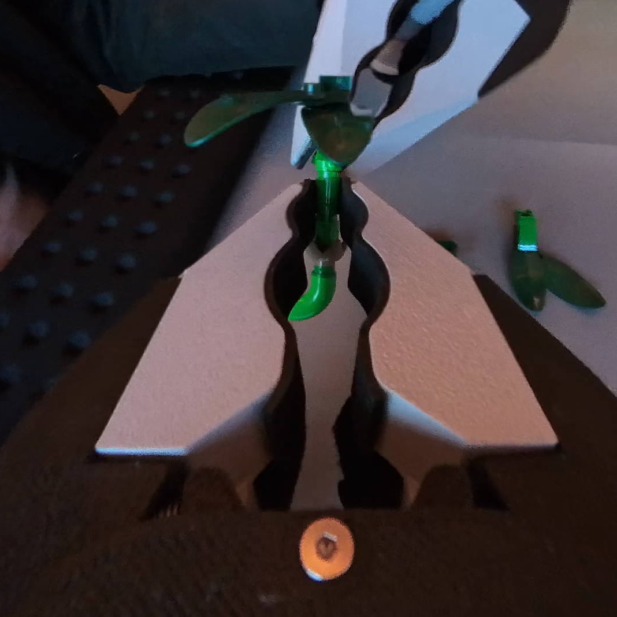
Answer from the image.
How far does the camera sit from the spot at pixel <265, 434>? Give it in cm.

Roughly 7.5 centimeters from the viewpoint.

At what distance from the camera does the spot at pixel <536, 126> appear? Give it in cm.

Looks like 26.7 centimeters.

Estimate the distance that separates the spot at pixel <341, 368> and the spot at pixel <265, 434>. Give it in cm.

~15.0 centimeters

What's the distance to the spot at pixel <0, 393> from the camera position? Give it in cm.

About 22.2 centimeters from the camera.

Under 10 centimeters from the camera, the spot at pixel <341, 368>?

Nope.

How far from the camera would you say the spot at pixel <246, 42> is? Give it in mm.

The depth is 266 millimeters.

